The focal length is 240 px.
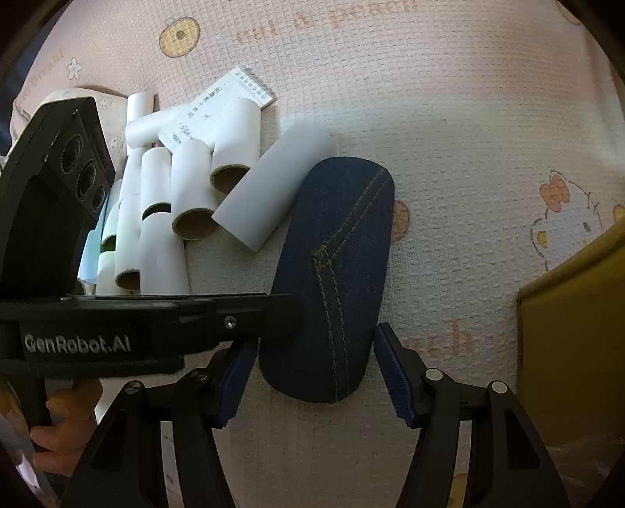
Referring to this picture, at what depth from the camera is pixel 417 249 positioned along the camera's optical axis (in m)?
0.152

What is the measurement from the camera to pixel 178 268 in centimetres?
18.6

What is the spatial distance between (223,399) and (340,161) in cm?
14.6

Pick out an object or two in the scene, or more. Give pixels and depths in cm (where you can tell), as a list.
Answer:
- case (345,273): 12.7 cm
- white notepad (219,106)
- patterned pink mat (449,129)

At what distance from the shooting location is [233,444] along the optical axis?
148 millimetres

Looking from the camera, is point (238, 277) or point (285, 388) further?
point (238, 277)

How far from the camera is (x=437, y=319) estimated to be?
0.440 feet

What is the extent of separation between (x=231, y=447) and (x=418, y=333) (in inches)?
6.80

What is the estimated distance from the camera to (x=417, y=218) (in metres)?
0.158

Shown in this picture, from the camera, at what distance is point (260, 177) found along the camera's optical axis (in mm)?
162

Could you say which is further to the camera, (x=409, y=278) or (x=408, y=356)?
(x=409, y=278)

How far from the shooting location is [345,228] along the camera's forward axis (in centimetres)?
13.2

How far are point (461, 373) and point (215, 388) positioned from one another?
0.459ft

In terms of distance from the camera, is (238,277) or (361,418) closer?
(361,418)

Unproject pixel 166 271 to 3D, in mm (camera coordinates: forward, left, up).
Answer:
(176, 121, -8)

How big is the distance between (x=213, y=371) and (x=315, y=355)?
55mm

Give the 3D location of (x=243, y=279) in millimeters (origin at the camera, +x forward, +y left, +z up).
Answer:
(179, 51, -13)

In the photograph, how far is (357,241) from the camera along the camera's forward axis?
5.19 inches
